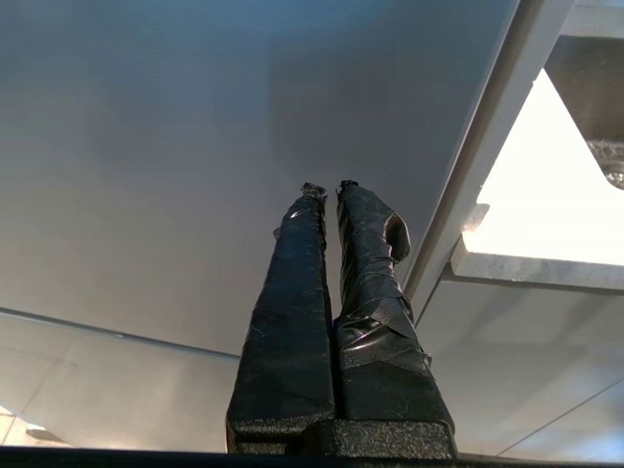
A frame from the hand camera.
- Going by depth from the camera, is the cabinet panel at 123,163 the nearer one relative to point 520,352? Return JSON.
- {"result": true}
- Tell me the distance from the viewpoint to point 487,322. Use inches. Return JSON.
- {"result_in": 20.9}
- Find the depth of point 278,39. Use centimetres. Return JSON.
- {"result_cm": 15.8}
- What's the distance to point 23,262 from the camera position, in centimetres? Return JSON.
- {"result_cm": 31.7}
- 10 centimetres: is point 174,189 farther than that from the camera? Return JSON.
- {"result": true}
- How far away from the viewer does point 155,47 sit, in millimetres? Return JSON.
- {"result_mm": 166}
